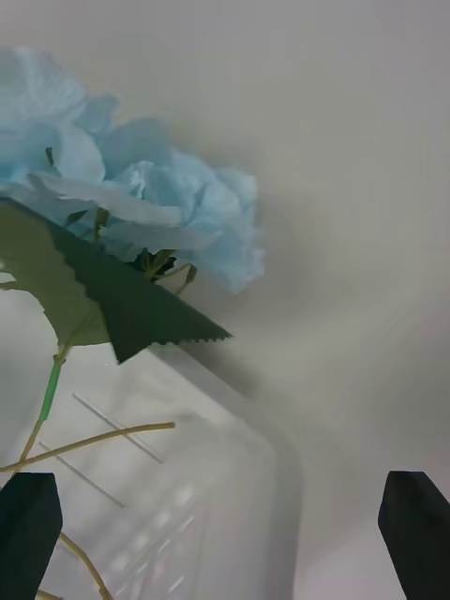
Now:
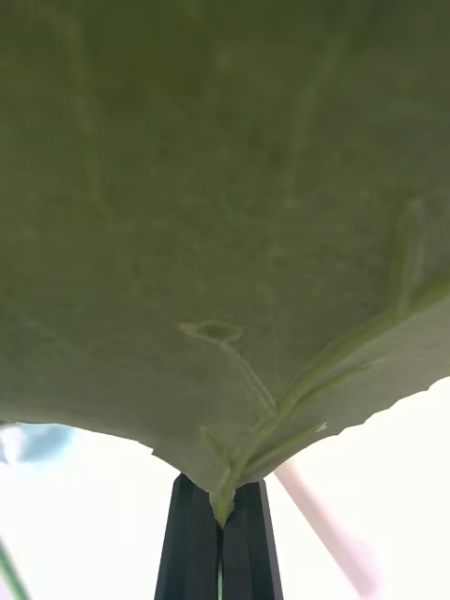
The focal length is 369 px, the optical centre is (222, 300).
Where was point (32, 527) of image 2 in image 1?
out of view
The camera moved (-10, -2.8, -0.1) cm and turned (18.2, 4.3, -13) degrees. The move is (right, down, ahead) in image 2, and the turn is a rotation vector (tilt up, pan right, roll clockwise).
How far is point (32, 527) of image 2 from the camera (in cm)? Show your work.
Match in image 1: out of view, so can't triangulate
Depth ≈ 21.2 cm
